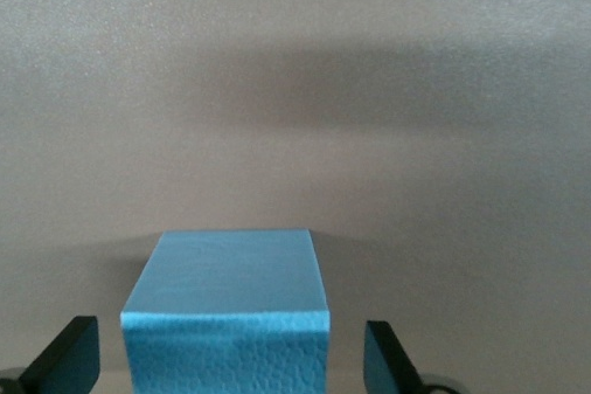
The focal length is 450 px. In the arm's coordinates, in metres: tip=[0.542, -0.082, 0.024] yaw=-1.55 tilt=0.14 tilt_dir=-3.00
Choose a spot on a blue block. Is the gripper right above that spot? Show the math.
Blue block: pixel (228, 358)
Where the gripper would land: (232, 347)
Gap right in the image ≈ 0.001 m
Gap up in the image ≈ 0.020 m, after correcting for the viewing angle (in raw pixels, the point is below the landing spot)
Image right, in the arm's axes = (cos(yaw), sin(yaw)) = (cos(-1.55), sin(-1.55)) = (0.021, -1.000)
Image up, in the arm's axes = (-sin(yaw), cos(yaw)) = (1.000, 0.021)
Move = gap right × image right + gap up × image up = 0.001 × (0.021, -1.000) + 0.020 × (1.000, 0.021) = (0.020, -0.001) m
New position = tip + move = (0.542, -0.082) + (0.020, -0.001) = (0.562, -0.083) m
Length of the move = √(0.020² + (-0.001)²) = 0.02002 m
Lined up (within 0.02 m)? 0.02002 ≥ 0.02, so no
